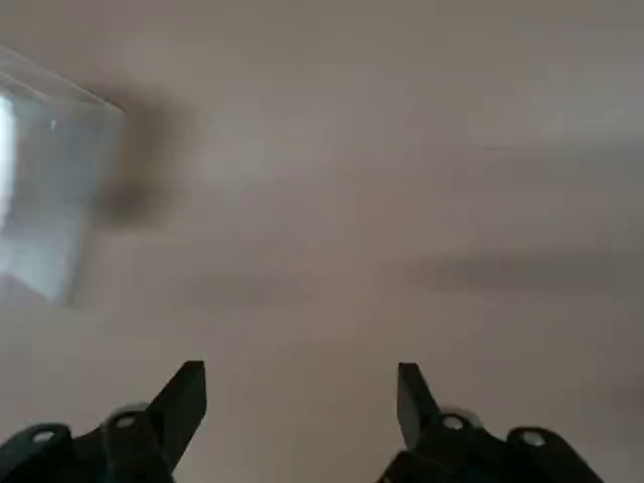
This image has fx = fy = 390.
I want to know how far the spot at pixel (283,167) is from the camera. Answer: 352 millimeters
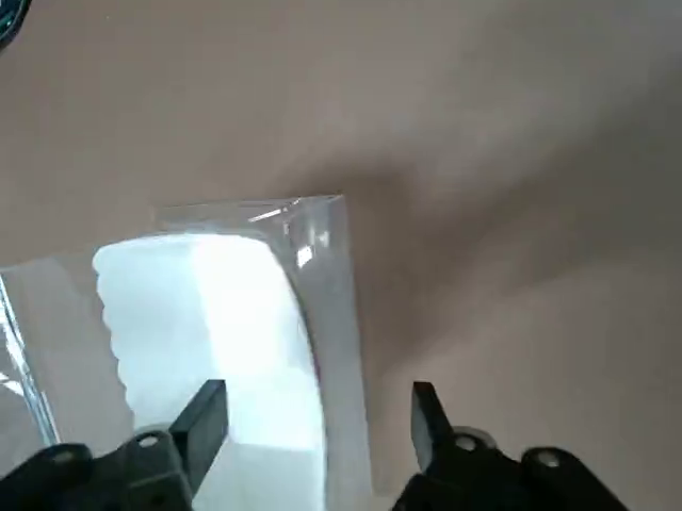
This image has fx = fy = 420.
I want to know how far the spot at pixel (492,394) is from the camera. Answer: 262 millimeters
